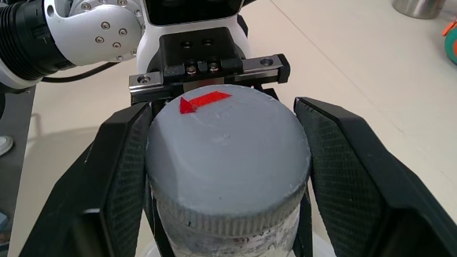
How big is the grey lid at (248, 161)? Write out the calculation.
Actual span ≈ 4.6 cm
Opposite edges: (147, 153), (309, 167)
Span in the image = √((309 − 147)² + (167 − 153)²) = 163 px
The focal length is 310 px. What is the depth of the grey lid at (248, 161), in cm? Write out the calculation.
Depth = focal length × actual span / span in the image = 310 × 4.6 / 163 = 8.7 cm
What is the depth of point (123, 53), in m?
0.23
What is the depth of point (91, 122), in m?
0.35
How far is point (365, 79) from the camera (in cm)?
41.9
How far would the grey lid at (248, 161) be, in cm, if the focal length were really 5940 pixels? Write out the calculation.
Depth = focal length × actual span / span in the image = 5940 × 4.6 / 163 = 167.6 cm
